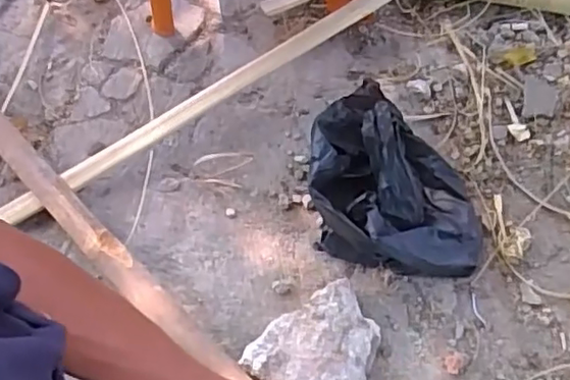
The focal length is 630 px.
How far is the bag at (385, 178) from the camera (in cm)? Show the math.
Opposite edges: (370, 79), (370, 267)
Real span ≈ 20.8 cm
Span in the image = 267 − 79 = 188 px
Depth = focal length × real span / span in the image = 630 × 20.8 / 188 = 69.7 cm
